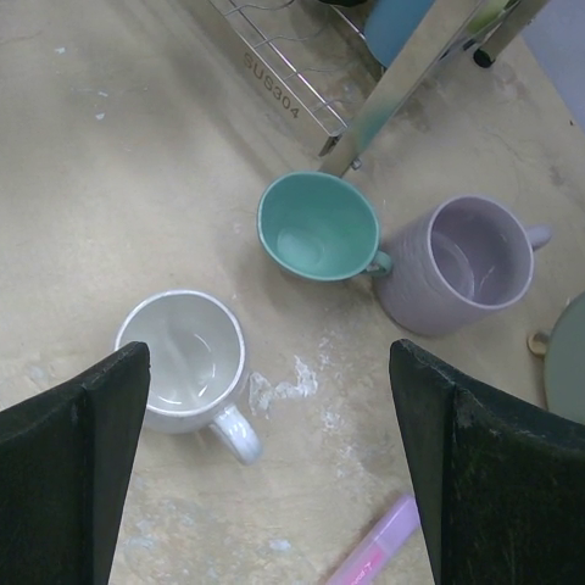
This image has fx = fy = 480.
**Question:** Should an alarm that triggers when the pink cup at (463, 261) is right of the gripper in the camera view stay silent?
(1) yes
(2) no
**Answer:** (2) no

**Question:** If the white cup at (193, 335) must leave the photo by the nearest side, which way does it travel, left or right?
(1) right
(2) left
**Answer:** (2) left

**Question:** If someone pokes the left side of the pink cup at (463, 261) from the camera's perspective, does it slide closer or farther with respect to the teal cup at (317, 224)?
(1) closer
(2) farther
**Answer:** (2) farther

**Question:** Does a rightward nudge carry the white cup at (193, 335) away from the centre or toward the centre of the image?
(1) away from the centre
(2) toward the centre
**Answer:** (2) toward the centre

